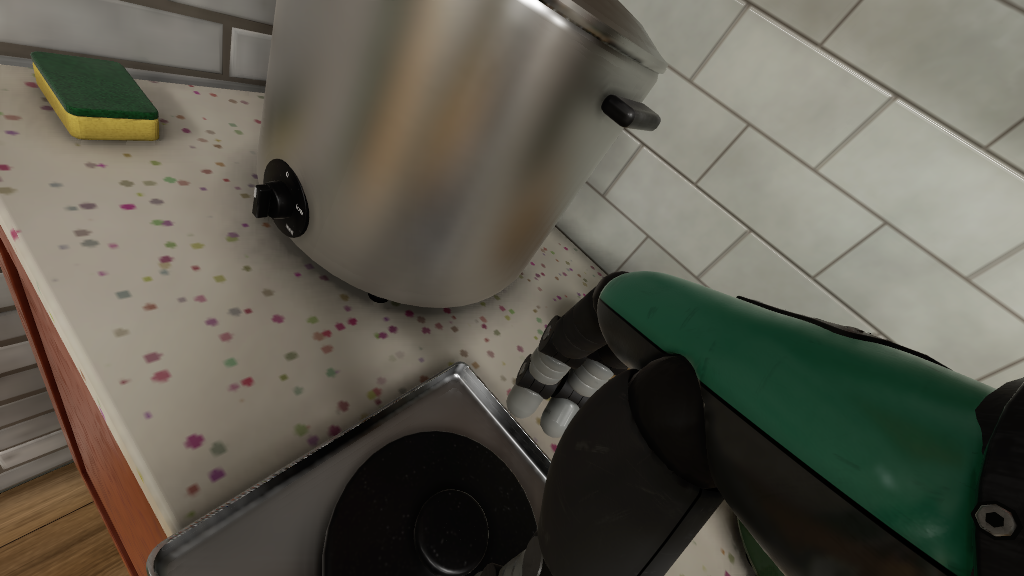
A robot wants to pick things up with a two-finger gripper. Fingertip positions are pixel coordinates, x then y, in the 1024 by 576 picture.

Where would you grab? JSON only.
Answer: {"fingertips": [[36, 111], [166, 125]]}

